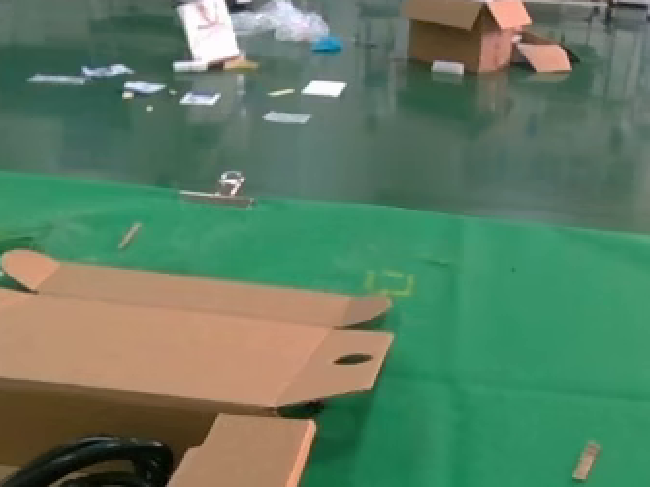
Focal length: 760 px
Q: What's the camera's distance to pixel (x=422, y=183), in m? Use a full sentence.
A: The estimated depth of pixel (x=422, y=183) from the camera is 2.792 m.
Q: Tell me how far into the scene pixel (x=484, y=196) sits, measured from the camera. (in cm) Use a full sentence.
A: The estimated depth of pixel (x=484, y=196) from the camera is 271.2 cm.
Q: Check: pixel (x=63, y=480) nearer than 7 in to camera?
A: No
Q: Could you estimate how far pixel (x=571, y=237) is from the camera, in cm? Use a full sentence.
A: Seen from the camera, pixel (x=571, y=237) lies at a depth of 70.6 cm.
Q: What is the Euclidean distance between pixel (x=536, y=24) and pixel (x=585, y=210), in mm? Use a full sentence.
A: Taking depth into account, pixel (x=536, y=24) and pixel (x=585, y=210) are 2781 mm apart.
